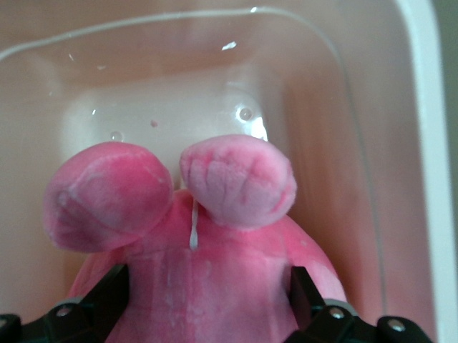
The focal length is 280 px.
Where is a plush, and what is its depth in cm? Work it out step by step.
Location: (210, 248)
Endpoints: (68, 249), (308, 235)
Apparent span = √((308 - 68)² + (249 - 235)²) = 240 px
Physical span ≈ 13.2 cm
Distance from the camera = focal length × physical span / apparent span = 280 × 13.2 / 240 = 15.4 cm
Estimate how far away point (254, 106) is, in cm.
24.3
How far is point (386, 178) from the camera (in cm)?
13.6
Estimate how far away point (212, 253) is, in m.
0.149
